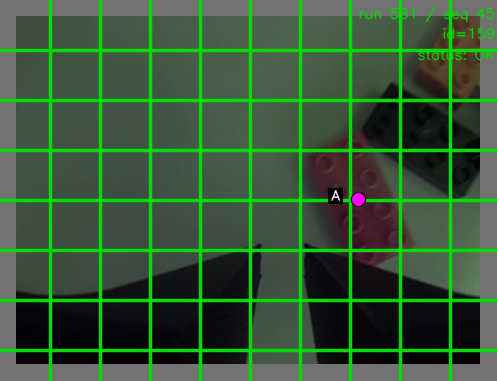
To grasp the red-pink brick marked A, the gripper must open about 3.2 cm.
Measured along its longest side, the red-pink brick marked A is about 6.2 cm.
